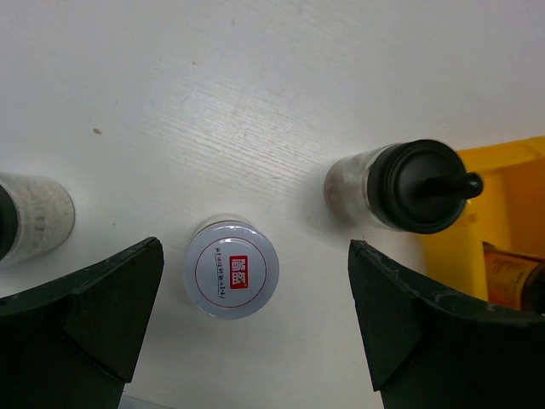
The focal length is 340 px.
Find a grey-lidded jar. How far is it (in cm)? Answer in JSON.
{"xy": [413, 187], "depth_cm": 21.1}
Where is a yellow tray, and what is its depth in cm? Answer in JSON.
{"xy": [506, 216], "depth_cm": 34.4}
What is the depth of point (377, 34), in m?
0.32
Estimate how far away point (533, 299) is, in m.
0.23
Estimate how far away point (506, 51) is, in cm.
34.3
